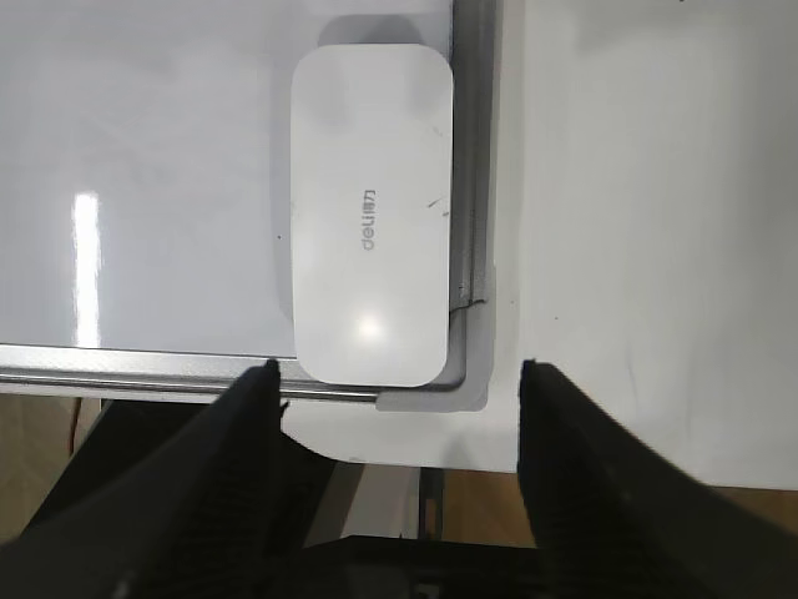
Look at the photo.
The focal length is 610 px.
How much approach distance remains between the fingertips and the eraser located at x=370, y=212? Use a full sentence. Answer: In the pointing direction, the distance still to close between the jaws and the eraser located at x=370, y=212 is 121 millimeters.
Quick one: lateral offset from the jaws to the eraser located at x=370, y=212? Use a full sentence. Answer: The lateral shift required before the jaws line up with the eraser located at x=370, y=212 is 7 millimeters left.
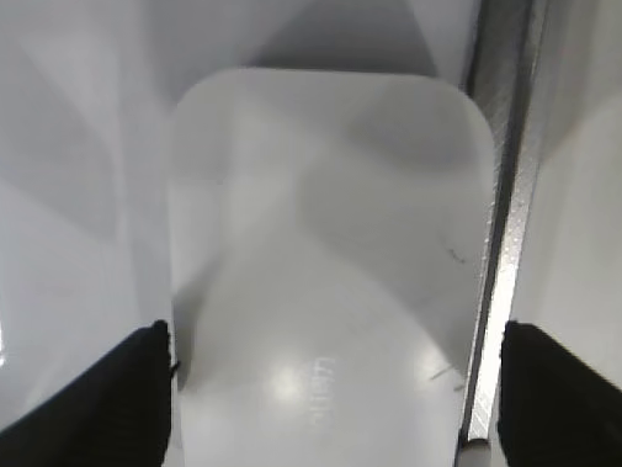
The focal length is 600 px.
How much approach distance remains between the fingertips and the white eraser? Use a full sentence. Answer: In the pointing direction, the distance still to close between the jaws and the white eraser is 6 millimeters.
